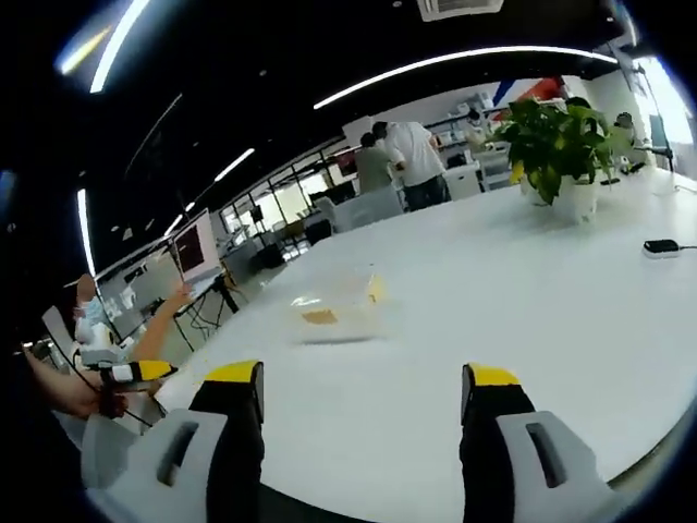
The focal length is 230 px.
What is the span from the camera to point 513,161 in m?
0.448

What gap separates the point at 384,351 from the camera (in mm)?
326

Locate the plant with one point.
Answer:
(558, 142)

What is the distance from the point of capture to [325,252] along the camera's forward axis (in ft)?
3.524

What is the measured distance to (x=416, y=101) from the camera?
4608mm

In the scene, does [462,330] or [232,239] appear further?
[232,239]

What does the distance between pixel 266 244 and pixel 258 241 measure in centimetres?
24.4

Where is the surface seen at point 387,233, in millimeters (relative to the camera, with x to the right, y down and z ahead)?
(125, -132, 948)

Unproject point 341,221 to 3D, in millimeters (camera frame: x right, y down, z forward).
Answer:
(-110, -311, 1621)

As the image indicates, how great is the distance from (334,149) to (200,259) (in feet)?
18.115

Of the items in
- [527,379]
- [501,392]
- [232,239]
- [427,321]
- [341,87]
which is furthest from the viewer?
[232,239]

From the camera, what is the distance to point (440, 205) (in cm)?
107.7

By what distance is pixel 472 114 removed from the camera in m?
3.916

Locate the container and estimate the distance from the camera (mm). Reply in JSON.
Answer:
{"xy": [335, 304], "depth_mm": 358}

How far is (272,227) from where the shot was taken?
555.9cm

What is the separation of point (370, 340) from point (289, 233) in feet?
17.857

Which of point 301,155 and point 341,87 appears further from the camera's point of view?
point 301,155

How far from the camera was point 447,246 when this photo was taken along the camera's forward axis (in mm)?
593

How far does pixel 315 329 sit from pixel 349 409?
0.229m
